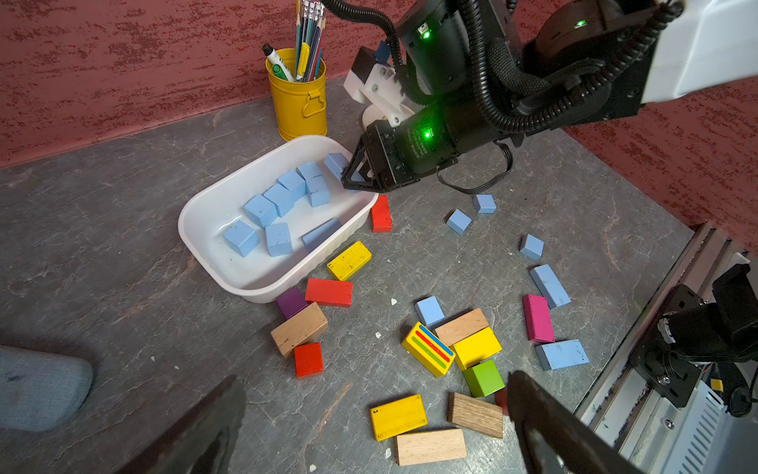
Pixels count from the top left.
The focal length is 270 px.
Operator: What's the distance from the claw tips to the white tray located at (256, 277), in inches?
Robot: The fingertips are 12.2 in from the white tray located at (256, 277).
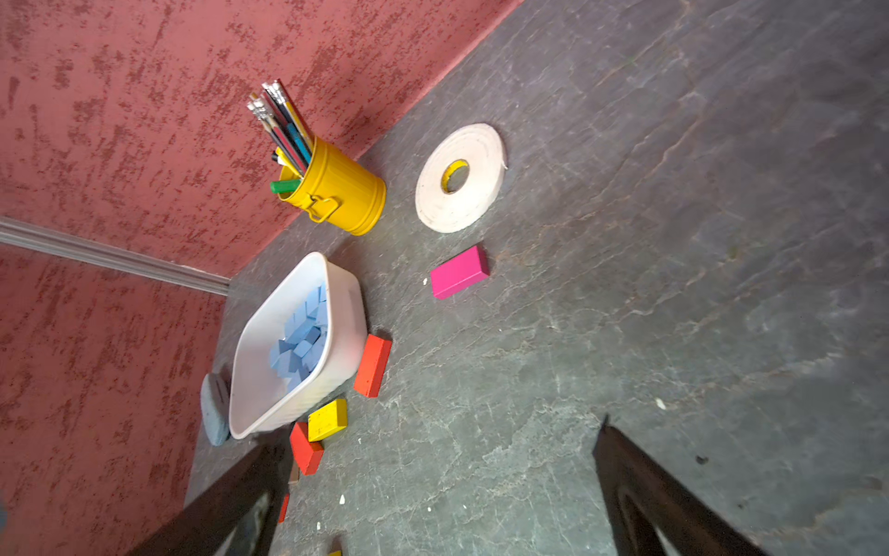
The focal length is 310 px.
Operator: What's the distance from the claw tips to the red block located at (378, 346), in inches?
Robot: The fingertips are 10.6 in from the red block located at (378, 346).
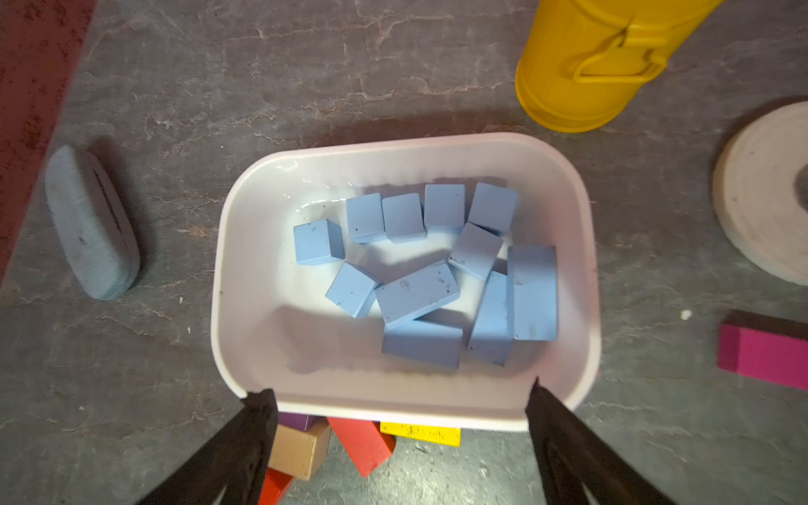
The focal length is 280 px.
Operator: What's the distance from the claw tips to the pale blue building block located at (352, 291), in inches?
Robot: The fingertips are 5.0 in from the pale blue building block located at (352, 291).
